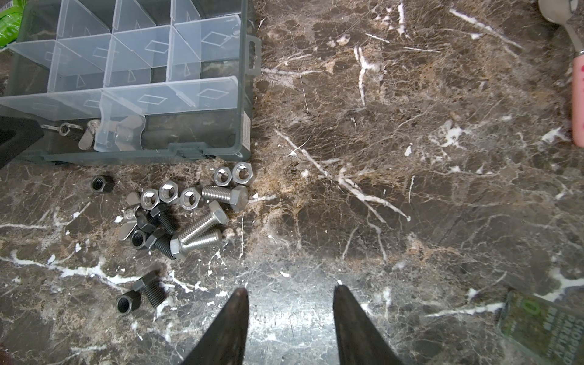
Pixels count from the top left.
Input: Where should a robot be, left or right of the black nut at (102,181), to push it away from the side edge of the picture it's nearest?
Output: left
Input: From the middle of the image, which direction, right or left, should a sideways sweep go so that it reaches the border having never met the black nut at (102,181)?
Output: right
